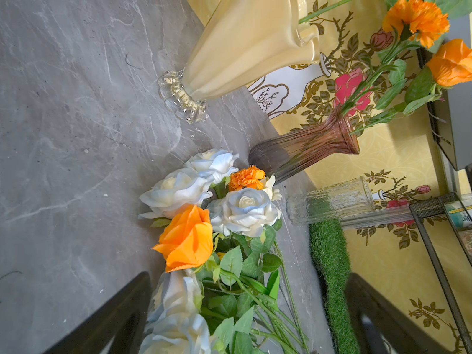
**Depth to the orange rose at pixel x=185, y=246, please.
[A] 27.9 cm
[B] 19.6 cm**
B

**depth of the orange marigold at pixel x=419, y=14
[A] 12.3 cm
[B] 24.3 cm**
B

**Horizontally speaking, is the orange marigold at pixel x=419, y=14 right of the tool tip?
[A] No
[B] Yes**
B

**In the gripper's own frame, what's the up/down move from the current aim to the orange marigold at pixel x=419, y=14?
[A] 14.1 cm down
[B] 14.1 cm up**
B

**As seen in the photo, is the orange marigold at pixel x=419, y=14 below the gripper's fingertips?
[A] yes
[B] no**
B

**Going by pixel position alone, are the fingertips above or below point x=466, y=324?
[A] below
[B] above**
B

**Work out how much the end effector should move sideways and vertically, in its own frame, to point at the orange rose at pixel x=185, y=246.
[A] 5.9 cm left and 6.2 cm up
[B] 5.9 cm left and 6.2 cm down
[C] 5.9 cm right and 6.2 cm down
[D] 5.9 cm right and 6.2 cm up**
B

